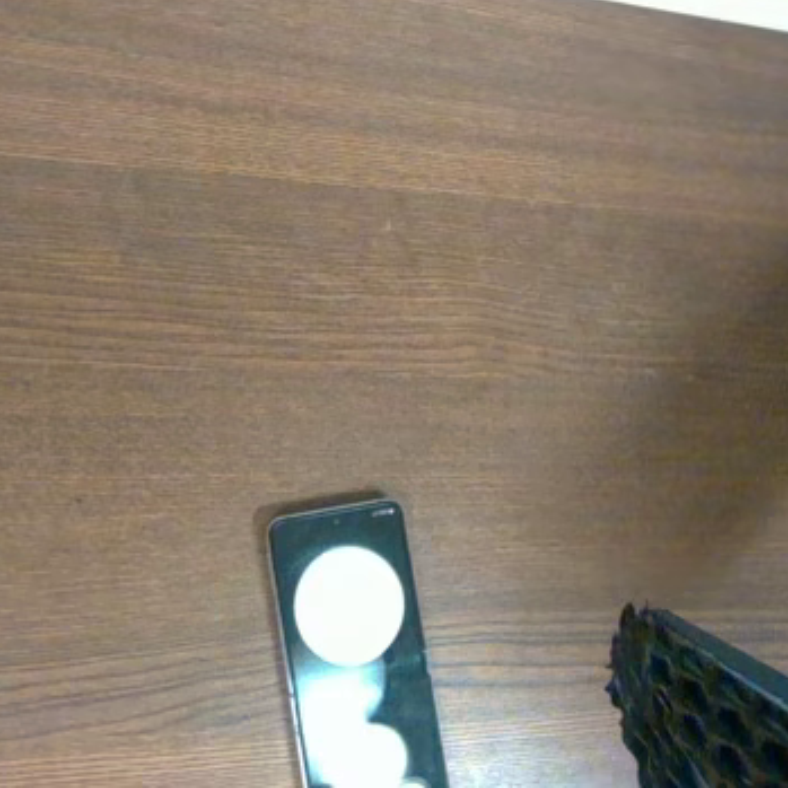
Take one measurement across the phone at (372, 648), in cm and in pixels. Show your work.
Real size ≈ 7.0 cm
Opposite edges: (286, 663), (422, 641)
Size in pixels = √((422 − 286)² + (663 − 641)²) = 138 px
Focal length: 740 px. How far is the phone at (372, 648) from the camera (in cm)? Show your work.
Depth = focal length × real size / size in pixels = 740 × 7.0 / 138 = 37.5 cm
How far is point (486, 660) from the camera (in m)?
0.38
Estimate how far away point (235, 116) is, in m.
0.40
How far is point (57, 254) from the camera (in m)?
0.36
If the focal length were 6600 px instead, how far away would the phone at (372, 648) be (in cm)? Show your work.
Depth = focal length × real size / size in pixels = 6600 × 7.0 / 138 = 334.8 cm
